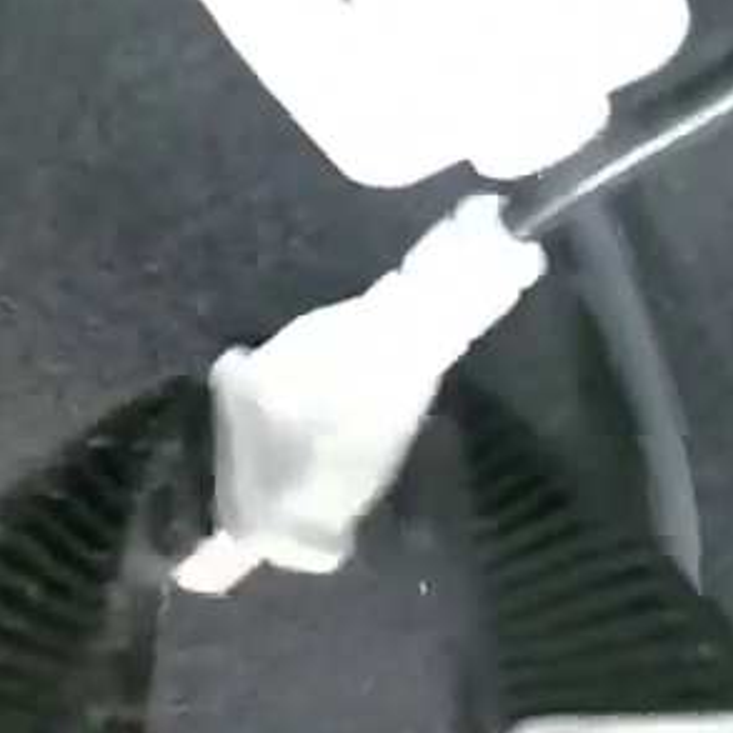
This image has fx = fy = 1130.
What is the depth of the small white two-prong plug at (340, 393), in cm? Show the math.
Actual size: about 1.9 cm
Endpoints: (266, 343), (415, 445)
Size in the image = sqrt((415 - 266)^2 + (445 - 343)^2) = 181 px
Depth = focal length * actual size / size in the image = 1130 * 1.9 / 181 = 11.9 cm
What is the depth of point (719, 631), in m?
0.090
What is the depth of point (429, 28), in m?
0.098
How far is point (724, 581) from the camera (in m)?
0.137
